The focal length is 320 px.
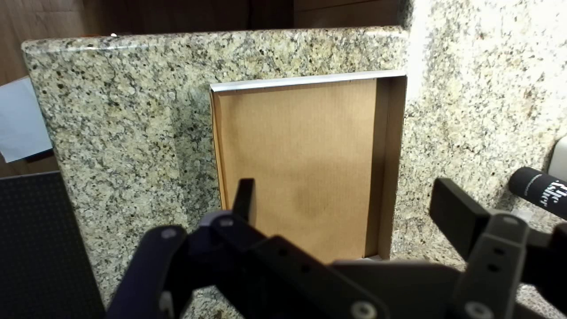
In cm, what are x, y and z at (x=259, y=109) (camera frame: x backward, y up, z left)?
(-53.0, 8.3, 4.2)

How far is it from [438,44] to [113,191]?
23.80 inches

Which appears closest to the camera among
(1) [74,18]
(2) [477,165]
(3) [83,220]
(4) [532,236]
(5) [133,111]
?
(4) [532,236]

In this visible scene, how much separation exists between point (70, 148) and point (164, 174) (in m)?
0.135

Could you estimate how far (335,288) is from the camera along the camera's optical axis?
7.5 centimetres

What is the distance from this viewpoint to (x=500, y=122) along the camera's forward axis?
2.259 ft

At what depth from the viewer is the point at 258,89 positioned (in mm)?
517

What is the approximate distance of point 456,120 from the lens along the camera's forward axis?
653mm

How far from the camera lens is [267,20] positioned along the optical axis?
1362 mm

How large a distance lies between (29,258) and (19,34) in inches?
43.30

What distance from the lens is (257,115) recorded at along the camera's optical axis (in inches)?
20.95

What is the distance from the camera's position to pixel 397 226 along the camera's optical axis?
0.703 metres

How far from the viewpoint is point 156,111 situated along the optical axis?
492 millimetres

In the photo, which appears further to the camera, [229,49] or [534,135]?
[534,135]

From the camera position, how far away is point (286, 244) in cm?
9.5

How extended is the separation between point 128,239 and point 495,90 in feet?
2.456

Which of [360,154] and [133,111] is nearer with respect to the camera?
[133,111]

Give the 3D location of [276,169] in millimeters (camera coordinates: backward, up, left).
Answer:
(-578, -15, 17)

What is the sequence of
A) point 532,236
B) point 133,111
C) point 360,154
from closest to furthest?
point 532,236, point 133,111, point 360,154

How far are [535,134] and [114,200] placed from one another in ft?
2.852

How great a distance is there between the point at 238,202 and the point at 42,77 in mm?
450

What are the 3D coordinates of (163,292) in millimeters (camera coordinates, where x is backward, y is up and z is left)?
(-83, -34, 31)

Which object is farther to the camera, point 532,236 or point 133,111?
point 133,111
